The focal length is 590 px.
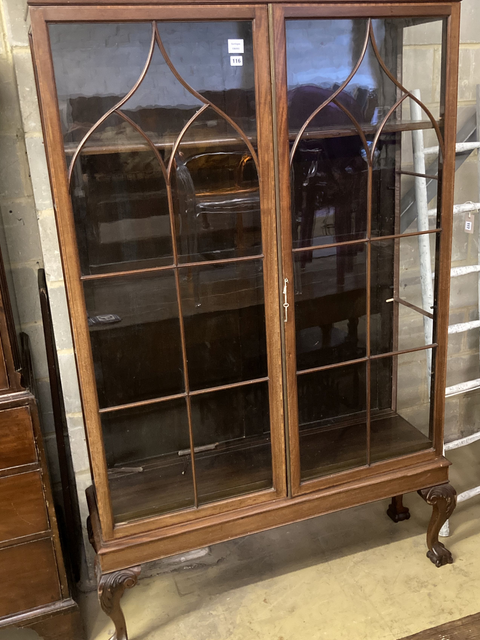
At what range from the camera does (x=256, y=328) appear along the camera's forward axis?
171 centimetres

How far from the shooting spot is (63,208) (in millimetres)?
1427

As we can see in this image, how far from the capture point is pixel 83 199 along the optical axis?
148 cm

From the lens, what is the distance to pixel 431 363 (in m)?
1.90

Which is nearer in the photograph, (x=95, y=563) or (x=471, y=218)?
(x=95, y=563)

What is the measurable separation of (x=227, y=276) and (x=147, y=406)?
438mm

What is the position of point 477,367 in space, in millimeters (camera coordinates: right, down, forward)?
(1081, 216, 2671)

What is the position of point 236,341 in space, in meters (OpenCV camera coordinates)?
(-0.01, 0.06, 1.74)

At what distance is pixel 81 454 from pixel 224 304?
2.70 feet

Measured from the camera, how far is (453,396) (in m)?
2.66

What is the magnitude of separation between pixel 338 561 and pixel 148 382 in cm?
100

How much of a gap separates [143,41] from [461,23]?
1390 mm

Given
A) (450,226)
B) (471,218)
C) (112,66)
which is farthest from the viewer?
(471,218)

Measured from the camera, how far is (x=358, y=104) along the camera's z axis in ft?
5.23

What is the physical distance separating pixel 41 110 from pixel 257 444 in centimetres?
110

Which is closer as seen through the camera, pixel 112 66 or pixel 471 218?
pixel 112 66

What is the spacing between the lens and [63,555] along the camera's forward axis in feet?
6.43

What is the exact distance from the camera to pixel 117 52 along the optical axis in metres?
1.40

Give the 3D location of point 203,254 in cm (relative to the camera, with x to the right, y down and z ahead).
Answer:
(-10, -18, 162)

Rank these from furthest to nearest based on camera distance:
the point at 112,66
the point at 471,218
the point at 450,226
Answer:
the point at 471,218
the point at 450,226
the point at 112,66

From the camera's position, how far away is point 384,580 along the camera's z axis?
200 centimetres

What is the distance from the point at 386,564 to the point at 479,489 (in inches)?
18.7

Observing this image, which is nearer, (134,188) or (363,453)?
(134,188)
